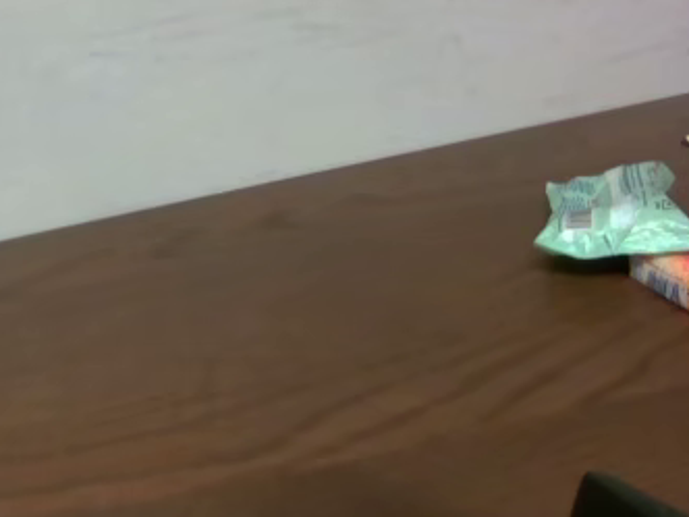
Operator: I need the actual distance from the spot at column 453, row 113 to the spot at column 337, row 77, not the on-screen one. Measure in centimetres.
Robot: 12.0
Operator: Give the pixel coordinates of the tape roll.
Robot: tape roll not found
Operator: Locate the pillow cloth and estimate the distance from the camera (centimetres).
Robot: pillow cloth not found
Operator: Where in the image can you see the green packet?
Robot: column 621, row 210
